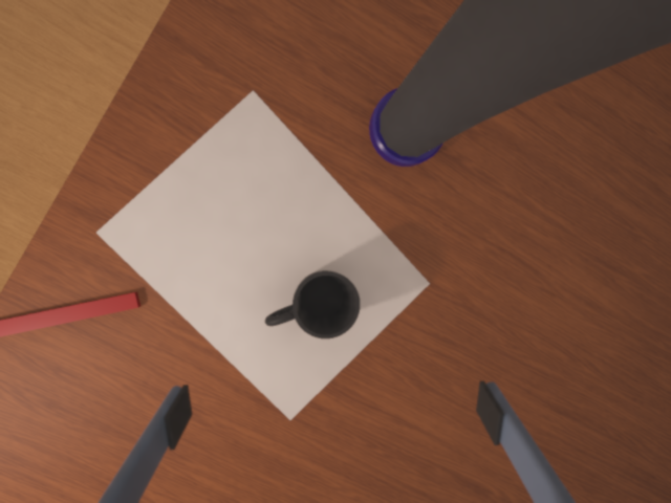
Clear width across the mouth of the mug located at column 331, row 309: 6 centimeters
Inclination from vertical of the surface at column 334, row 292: 90 degrees
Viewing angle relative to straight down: 7 degrees
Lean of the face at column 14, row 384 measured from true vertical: 90 degrees
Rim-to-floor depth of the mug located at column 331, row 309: 6 centimeters
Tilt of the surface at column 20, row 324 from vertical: 90 degrees
